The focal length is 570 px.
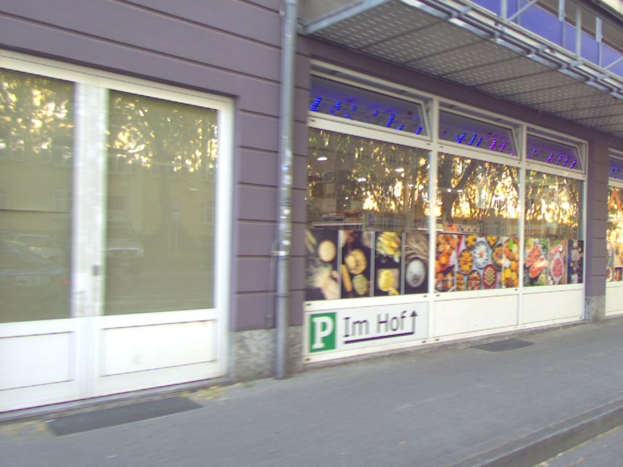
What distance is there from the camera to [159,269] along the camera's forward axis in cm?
486

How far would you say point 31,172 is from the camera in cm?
430

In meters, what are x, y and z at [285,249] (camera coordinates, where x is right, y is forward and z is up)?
(-0.23, 5.24, -0.14)

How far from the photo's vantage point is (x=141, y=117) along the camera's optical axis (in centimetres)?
479

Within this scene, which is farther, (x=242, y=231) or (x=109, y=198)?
(x=242, y=231)

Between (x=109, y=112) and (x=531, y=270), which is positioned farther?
(x=531, y=270)

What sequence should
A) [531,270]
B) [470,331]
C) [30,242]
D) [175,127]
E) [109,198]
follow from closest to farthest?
[30,242]
[109,198]
[175,127]
[470,331]
[531,270]

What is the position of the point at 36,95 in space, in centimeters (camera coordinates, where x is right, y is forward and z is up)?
(-195, 433, 95)

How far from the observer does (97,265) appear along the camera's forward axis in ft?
14.8

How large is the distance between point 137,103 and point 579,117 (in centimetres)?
682

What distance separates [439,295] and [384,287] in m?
0.96

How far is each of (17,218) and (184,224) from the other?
1.24 m

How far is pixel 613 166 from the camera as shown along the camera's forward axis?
11.3m

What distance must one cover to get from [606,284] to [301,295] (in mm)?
6487

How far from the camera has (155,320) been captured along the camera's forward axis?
481 centimetres

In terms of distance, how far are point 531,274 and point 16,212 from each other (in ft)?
21.8

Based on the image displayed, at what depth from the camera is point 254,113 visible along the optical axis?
16.9ft

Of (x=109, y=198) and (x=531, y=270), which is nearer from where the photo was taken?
(x=109, y=198)

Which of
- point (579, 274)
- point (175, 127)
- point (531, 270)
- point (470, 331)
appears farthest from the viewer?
point (579, 274)

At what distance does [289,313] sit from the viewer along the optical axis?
5.34 m

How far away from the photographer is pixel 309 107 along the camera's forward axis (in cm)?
552

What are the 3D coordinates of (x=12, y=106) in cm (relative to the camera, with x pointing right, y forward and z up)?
(-206, 423, 85)

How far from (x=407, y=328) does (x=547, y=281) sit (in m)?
3.12
